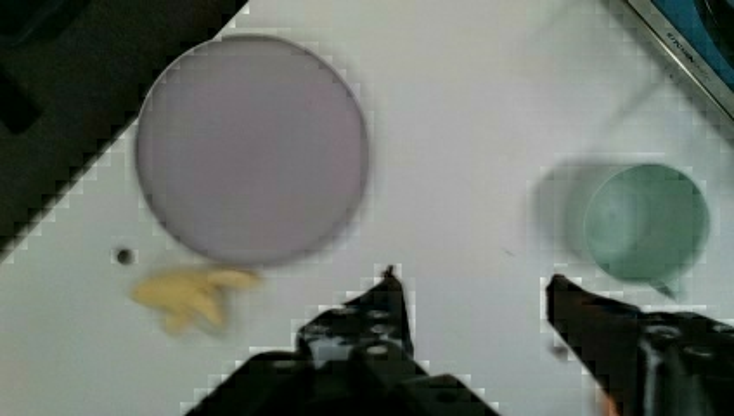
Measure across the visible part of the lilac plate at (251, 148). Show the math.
Physical size ~ 22.2 cm
Edge pixels: (252, 35), (252, 266)
Size in the image = 266 - 35 = 231 px
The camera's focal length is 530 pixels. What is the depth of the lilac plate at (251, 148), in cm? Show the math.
Depth = focal length * physical size / size in the image = 530 * 22.2 / 231 = 50.9 cm
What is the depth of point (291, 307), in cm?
55.0
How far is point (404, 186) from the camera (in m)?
0.557
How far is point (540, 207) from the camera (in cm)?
56.3
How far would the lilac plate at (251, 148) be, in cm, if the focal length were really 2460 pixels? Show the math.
Depth = focal length * physical size / size in the image = 2460 * 22.2 / 231 = 236.4 cm
